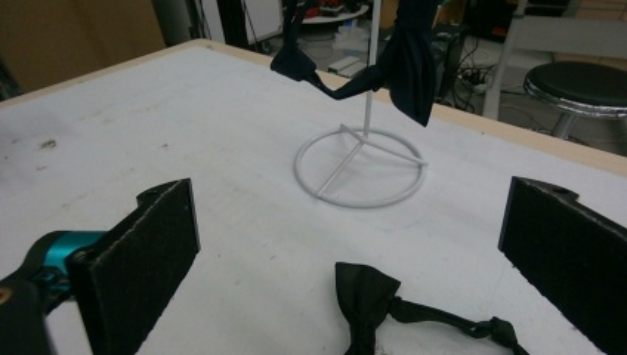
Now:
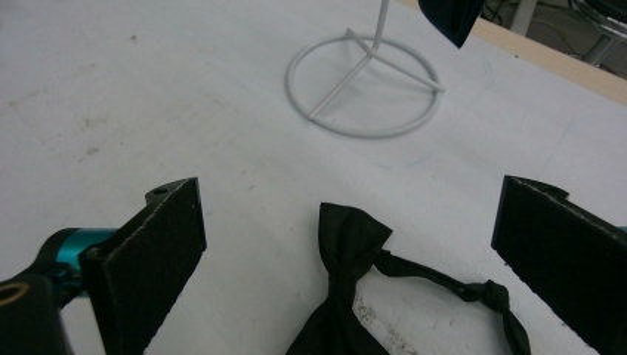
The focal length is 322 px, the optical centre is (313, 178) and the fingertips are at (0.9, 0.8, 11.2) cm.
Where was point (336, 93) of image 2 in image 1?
[337, 174]
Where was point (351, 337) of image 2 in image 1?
out of view
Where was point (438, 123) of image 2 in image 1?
[427, 190]
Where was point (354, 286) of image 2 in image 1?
[373, 334]
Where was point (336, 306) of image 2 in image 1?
[359, 351]
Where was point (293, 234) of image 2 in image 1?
[314, 294]
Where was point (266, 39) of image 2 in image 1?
[275, 137]
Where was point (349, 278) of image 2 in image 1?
[368, 325]
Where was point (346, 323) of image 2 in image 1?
out of view
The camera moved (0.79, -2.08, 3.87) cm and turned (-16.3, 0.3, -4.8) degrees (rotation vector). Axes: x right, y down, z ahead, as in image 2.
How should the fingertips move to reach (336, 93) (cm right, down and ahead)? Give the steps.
In image 1: (337, 174)
Lens distortion: small
Without the rotation = (337, 174) rotated by (16.3, -0.3, 4.8) degrees = (341, 82)
Shift in y = 82 − 93 = -11 px
Pixels from centre = 82 − 178 = -96 px
Depth = (focal length × move down − pixels from centre × move ahead) ÷ shift = (322 × (-2.08) − (-96) × 3.87) ÷ (-11) = (-669.76 − (-371.52)) ÷ (-11) = -298.24 ÷ (-11) = 27.1 cm
Right of the camera = (x − centre x) × depth ÷ focal length = (336 − 313) × 27.1 ÷ 322 = 1.9 cm
Down from the camera = (y − centre y) × depth ÷ focal length = (93 − 178) × 27.1 ÷ 322 = -7.2 cm
Offset = (right, down, depth) − fingertips = (1.9, -7.2, 27.1) − (0.9, 0.8, 11.2) = (1.0, -8.0, 15.9) cm
Between the fingers? no
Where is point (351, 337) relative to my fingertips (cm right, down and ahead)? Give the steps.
In image 1: out of view, so can't triangulate
Depth ≈ 15.7 cm
Right of the camera ≈ 1.9 cm
Down from the camera ≈ 7.9 cm
Offset = (right, down, depth) − fingertips = (1.9, 7.9, 15.7) − (0.9, 0.8, 11.2) = (1.0, 7.1, 4.5) cm
Between the fingers? no
